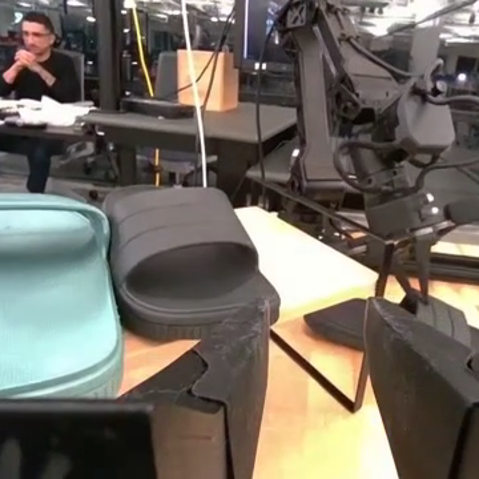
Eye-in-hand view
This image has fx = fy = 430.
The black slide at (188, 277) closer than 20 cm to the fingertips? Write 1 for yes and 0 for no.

1

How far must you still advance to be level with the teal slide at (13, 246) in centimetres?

17.0

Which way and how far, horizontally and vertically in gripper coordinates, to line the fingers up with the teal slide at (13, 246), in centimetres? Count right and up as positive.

-18.7, -4.4

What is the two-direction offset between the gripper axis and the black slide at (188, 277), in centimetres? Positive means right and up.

-6.6, -5.3

